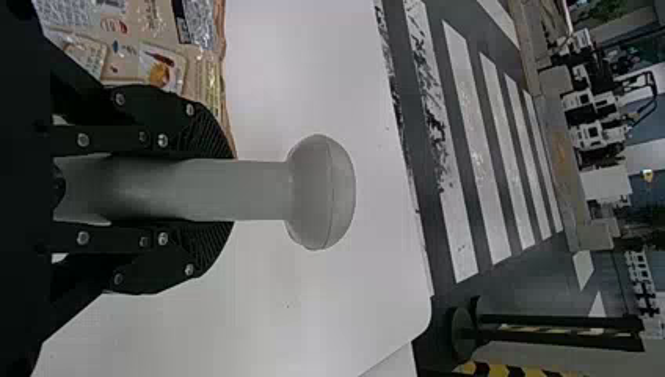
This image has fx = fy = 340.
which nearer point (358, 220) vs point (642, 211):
point (358, 220)
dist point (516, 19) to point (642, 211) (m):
9.77
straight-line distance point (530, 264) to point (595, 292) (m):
4.11
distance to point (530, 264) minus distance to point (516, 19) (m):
-2.19
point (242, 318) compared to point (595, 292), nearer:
point (242, 318)
